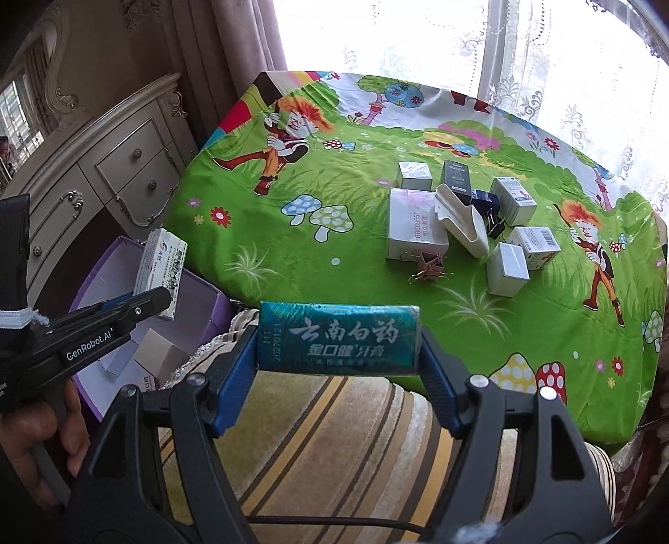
- will need to grip the teal toothpaste box, how wide is it
Measure in millimetres.
- 29 mm.
- How far is the green cartoon tablecloth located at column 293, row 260 located from the striped cushion located at column 335, row 452? Measure in millimetres.
- 207 mm.
